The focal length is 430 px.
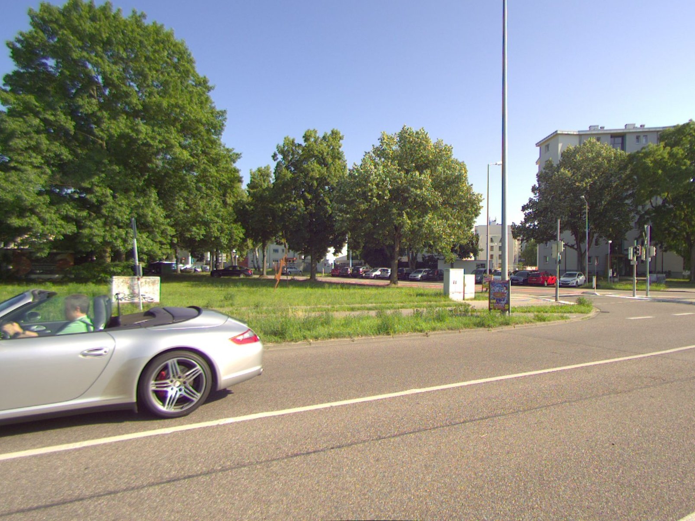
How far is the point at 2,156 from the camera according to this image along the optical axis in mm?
32480

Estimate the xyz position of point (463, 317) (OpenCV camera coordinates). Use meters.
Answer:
(3.21, 1.52, 11.60)

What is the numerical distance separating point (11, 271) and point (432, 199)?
36.8 metres

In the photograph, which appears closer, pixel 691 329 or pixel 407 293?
pixel 691 329

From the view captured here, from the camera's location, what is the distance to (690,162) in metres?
47.2

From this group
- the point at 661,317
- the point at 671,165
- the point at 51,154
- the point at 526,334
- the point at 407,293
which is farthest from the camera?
the point at 671,165

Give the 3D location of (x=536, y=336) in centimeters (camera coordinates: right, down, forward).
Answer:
(428, 165, 940)

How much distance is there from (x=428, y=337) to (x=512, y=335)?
1956 mm

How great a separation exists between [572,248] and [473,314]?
6456cm

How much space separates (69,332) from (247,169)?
45611mm

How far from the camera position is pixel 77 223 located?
115 ft

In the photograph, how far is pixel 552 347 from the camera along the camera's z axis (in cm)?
815

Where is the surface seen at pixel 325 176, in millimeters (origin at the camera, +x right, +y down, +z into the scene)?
(-1828, -7027, 37741)

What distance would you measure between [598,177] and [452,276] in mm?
36436

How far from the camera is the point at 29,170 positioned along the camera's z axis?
31.2m

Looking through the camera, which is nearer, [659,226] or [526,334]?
[526,334]

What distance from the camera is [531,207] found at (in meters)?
57.4

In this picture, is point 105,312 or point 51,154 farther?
point 51,154

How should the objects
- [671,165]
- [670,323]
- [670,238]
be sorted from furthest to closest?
[670,238] > [671,165] > [670,323]

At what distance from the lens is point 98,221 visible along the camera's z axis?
96.5ft

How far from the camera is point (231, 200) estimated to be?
54166 millimetres

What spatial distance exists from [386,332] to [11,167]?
30753 millimetres

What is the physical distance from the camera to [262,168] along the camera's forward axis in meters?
48.3
